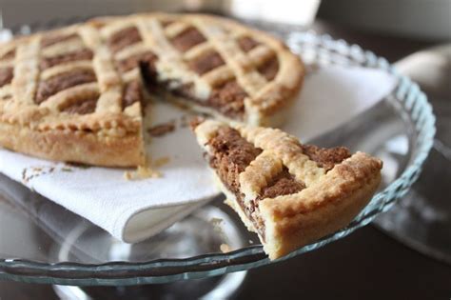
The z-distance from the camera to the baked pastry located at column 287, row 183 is 0.532 m.
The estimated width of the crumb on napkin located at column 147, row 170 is 0.012 m.
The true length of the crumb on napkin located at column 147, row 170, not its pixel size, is 0.030 m.
